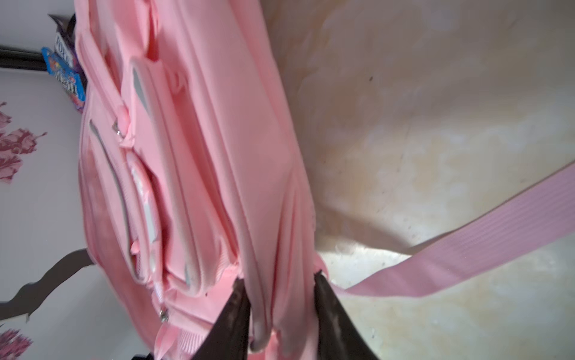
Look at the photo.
finger-to-loose strap located at (466, 243) gap: 133 mm
